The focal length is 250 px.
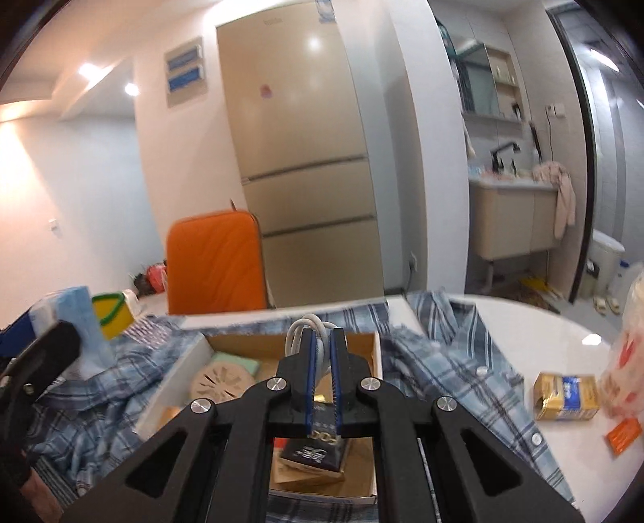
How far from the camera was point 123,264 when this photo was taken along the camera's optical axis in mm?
2284

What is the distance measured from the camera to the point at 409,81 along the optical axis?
789mm

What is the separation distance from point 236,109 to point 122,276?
8.630 feet

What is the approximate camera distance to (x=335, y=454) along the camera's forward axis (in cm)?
14.4

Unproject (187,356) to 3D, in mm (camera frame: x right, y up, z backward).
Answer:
(-176, -112, -277)

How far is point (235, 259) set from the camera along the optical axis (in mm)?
463

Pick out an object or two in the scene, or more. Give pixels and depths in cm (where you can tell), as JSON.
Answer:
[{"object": "plaid shirt", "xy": [450, 362], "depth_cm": 21.9}, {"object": "coiled white cable", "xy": [320, 350]}]

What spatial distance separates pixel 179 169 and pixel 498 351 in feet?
5.878

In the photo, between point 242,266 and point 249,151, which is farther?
point 249,151

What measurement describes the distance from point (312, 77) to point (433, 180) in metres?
0.680

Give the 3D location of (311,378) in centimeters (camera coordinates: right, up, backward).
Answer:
(-0.4, -3.9, -8.4)

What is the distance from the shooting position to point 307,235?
3.322 feet

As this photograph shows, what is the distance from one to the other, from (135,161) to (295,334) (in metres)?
3.593

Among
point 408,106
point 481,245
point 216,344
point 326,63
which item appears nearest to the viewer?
point 216,344

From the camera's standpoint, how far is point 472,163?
50.91 inches

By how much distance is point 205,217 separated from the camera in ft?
1.656

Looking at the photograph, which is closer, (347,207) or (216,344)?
(216,344)

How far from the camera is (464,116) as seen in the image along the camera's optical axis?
3.838ft
